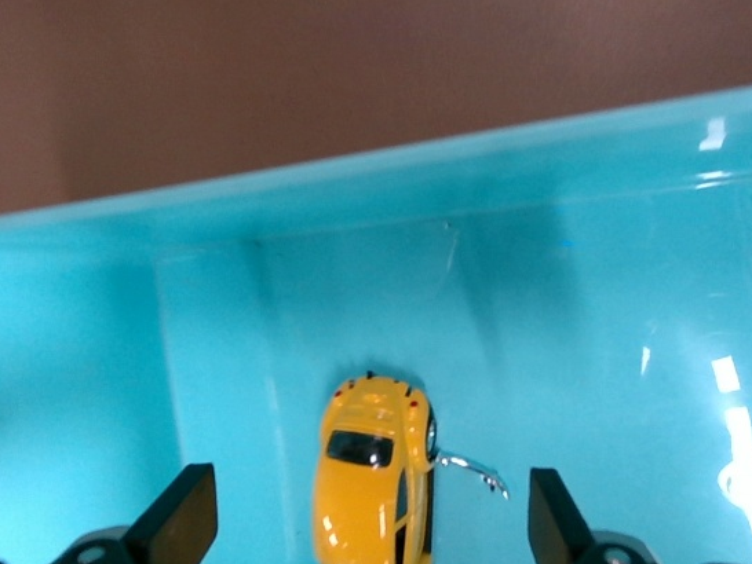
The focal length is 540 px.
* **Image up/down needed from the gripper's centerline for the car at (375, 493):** down
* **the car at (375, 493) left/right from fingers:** left 0.3 centimetres
